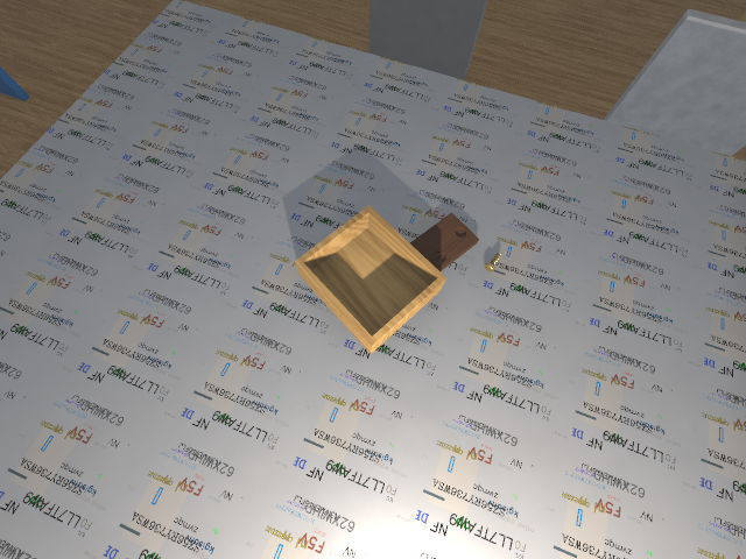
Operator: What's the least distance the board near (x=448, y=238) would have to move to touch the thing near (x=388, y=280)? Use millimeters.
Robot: ~12 mm.
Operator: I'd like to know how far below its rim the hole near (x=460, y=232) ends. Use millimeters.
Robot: ~3 mm.
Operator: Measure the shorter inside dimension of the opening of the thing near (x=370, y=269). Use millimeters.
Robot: ~120 mm.
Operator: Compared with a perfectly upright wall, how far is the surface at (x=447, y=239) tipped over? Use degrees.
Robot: ~90 degrees.
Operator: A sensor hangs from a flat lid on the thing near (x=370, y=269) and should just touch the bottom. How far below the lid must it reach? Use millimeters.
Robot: ~43 mm.
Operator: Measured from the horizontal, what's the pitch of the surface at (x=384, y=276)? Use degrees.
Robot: ~0 degrees.
